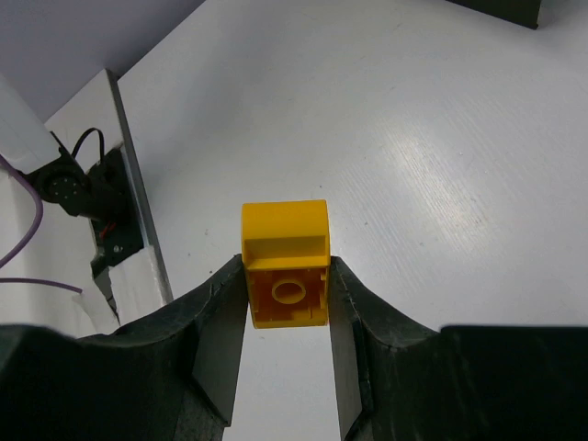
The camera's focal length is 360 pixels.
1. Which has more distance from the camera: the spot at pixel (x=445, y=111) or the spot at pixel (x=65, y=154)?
The spot at pixel (x=65, y=154)
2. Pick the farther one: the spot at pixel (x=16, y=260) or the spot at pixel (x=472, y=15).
The spot at pixel (x=16, y=260)
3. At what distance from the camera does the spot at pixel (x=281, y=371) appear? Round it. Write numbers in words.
Forty centimetres
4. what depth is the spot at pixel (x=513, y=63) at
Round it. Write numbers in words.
Thirty-seven centimetres
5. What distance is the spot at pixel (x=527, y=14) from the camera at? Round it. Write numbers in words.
Thirty-six centimetres
